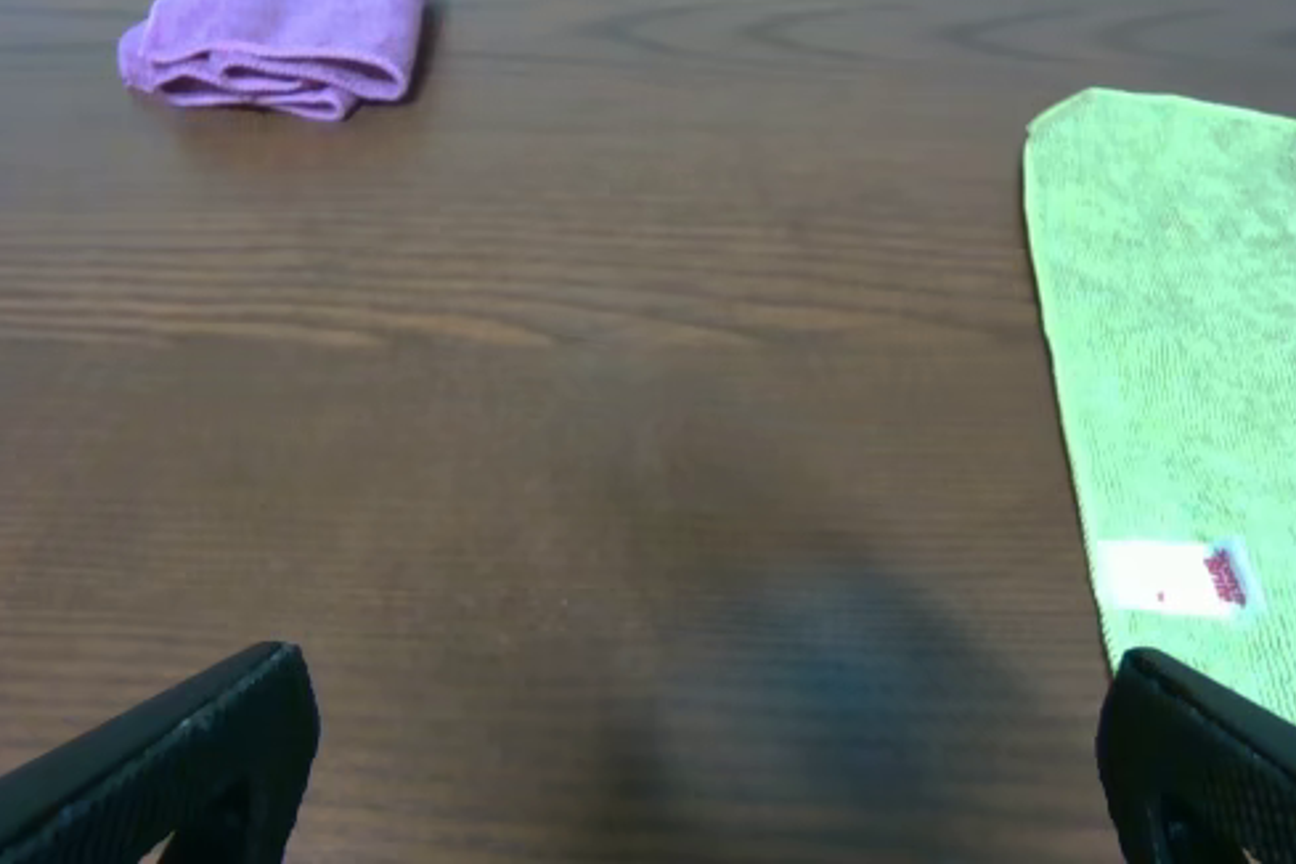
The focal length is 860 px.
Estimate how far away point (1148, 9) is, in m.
0.513
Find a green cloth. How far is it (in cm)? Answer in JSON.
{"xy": [1292, 263], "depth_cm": 35.1}
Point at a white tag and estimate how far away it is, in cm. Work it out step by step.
Pixel: (1156, 576)
Endpoints: (1095, 579), (1254, 579)
Apparent size = 1254 - 1095 = 159 px
Actual size ≈ 4.8 cm
Depth = focal length · actual size / apparent size = 860 · 4.8 / 159 = 26.0 cm
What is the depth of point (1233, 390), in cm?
30.1
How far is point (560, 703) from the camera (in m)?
0.222
